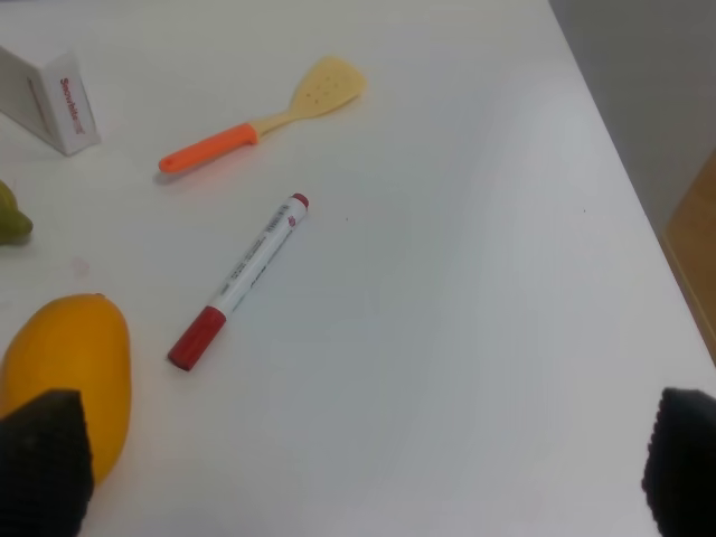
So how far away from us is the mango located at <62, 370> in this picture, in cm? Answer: Depth: 33.2 cm.
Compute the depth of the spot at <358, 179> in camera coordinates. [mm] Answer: 497 mm from the camera.
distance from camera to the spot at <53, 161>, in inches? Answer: That's 19.3 in.
